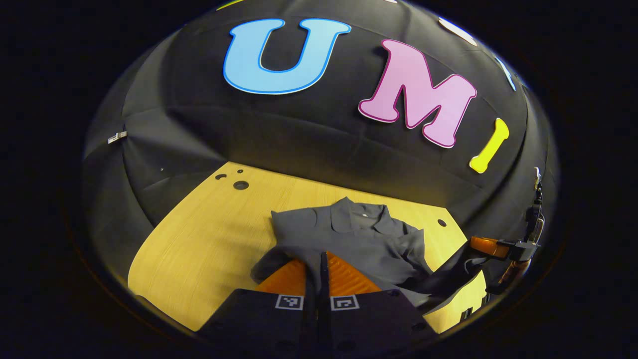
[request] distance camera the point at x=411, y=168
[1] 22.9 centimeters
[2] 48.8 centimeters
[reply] [2]
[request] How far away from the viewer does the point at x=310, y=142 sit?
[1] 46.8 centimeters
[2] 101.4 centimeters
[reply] [1]
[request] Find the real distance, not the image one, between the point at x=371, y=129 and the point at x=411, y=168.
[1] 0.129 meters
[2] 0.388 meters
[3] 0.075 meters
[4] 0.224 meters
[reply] [4]
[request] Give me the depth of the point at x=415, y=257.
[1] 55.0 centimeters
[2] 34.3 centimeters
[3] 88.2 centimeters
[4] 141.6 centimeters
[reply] [2]
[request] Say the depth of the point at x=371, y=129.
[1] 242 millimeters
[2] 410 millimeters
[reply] [2]
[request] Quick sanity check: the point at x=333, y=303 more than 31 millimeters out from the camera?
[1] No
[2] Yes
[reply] [2]
